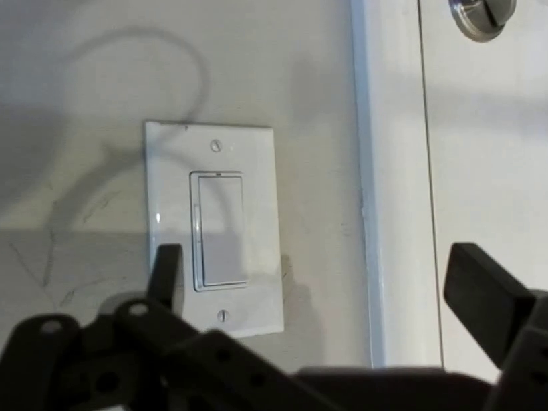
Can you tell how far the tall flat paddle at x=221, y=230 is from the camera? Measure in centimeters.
Around 27.5 centimeters.
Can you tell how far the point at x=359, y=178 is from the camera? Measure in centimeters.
Around 33.6 centimeters.
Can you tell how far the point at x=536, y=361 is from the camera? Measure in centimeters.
Around 9.5 centimeters.
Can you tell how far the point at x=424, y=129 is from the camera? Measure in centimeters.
Around 37.4 centimeters.
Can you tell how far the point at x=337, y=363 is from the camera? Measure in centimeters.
Around 31.3 centimeters.
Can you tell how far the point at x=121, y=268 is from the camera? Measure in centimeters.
Around 25.4 centimeters.
